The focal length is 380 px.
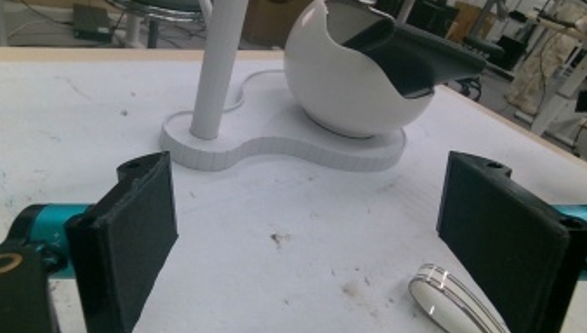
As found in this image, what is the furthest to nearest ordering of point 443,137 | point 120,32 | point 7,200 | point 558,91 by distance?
point 558,91 > point 120,32 > point 443,137 > point 7,200

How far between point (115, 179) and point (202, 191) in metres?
0.05

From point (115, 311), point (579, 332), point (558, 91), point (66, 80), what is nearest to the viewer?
point (115, 311)

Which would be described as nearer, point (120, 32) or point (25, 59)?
point (25, 59)

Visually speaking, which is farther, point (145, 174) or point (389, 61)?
point (389, 61)

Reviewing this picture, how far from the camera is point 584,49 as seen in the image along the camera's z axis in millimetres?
2692

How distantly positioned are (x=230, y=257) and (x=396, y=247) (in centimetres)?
11.5

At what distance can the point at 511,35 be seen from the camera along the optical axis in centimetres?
380.6

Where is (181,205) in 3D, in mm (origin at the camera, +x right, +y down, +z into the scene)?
(-67, 23, 222)

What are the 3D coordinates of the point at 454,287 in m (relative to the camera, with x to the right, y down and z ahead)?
(0.086, 0.065, 0.206)

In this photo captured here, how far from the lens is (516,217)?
0.08 metres

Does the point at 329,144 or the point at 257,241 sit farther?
the point at 329,144

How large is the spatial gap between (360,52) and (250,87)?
0.422ft

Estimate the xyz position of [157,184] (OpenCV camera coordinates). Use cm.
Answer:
(-3.3, 0.4, 8.8)

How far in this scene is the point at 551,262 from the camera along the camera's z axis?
0.233 feet

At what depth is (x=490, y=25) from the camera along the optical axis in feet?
12.78

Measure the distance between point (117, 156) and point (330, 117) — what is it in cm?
16.6

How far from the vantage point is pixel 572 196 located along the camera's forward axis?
0.42 metres

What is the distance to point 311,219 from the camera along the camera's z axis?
0.25 meters

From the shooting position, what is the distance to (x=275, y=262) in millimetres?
209

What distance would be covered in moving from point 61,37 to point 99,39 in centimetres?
17.6

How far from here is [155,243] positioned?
87mm

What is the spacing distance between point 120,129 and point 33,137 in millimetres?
54
